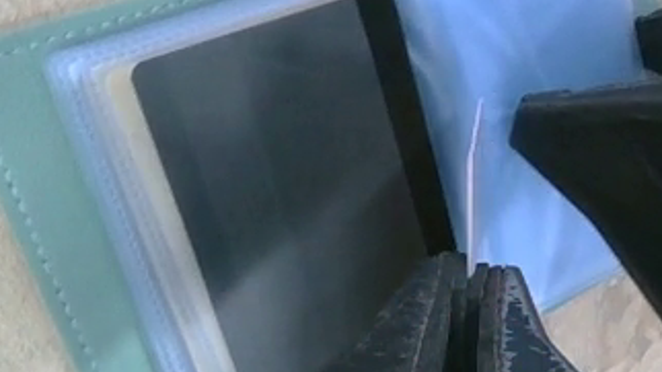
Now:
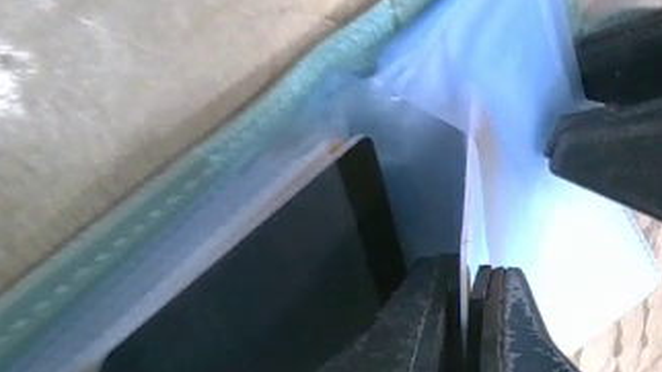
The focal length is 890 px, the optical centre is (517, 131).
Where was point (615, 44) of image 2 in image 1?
moved
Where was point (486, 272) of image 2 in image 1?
on the gripper
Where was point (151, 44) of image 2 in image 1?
out of view
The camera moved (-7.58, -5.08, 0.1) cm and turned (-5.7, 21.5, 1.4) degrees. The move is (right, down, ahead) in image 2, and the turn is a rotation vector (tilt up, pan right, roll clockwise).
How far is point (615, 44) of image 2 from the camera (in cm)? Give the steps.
Match in image 1: it moved, so can't triangulate
Estimated depth ≈ 20.2 cm
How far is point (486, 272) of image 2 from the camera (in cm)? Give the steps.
Match in image 1: it moves with the camera, so can't triangulate
Estimated depth ≈ 13.1 cm
